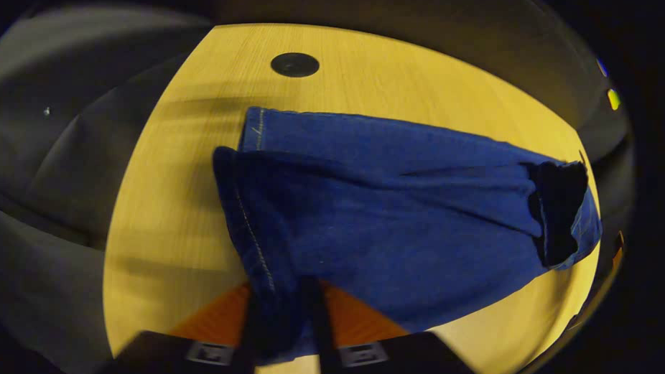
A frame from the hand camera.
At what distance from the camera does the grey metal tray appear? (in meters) I can't see the grey metal tray here.
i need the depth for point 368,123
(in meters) 0.183 m.
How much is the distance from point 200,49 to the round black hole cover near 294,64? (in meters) 0.134 m.
